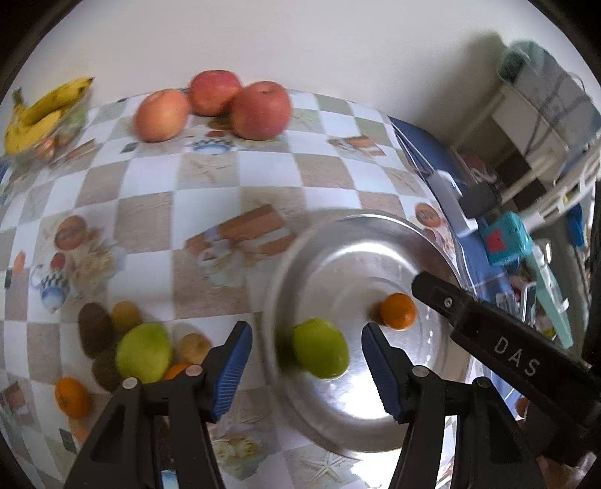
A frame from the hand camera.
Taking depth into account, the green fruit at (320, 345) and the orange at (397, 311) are 3 inches apart.
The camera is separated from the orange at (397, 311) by 8 inches.
